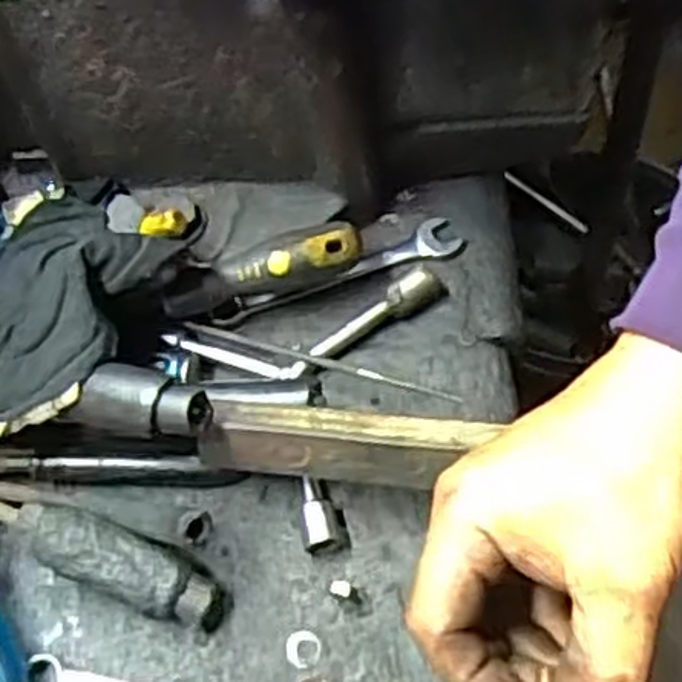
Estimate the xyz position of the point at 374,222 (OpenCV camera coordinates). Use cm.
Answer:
(1.9, -6.9, 56.8)

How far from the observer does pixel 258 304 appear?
544 millimetres

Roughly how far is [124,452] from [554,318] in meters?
0.74

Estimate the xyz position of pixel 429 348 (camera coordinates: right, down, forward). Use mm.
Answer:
(48, 3, 537)

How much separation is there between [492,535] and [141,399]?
178mm

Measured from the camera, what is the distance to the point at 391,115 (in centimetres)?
53.3

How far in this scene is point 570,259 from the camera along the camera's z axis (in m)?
1.14

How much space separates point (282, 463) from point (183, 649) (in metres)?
0.10

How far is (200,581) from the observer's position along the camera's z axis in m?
0.46

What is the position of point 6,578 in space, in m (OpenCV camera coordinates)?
(-0.168, 0.119, 0.499)

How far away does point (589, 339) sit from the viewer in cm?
111.6

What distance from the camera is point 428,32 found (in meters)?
0.48

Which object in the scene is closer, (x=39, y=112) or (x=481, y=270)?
(x=39, y=112)

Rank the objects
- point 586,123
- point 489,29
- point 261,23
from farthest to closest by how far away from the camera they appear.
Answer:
point 586,123, point 489,29, point 261,23

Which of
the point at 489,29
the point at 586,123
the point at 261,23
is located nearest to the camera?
the point at 261,23

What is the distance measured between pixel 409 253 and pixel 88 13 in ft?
0.73

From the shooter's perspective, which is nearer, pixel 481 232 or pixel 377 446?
pixel 377 446

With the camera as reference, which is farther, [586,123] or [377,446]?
[586,123]

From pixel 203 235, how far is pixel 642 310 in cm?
25.9

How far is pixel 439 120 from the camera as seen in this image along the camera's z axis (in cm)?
53.8

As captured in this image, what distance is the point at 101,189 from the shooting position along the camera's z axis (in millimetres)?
541

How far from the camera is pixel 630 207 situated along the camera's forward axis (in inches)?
43.48

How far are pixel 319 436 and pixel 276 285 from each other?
9.4 centimetres
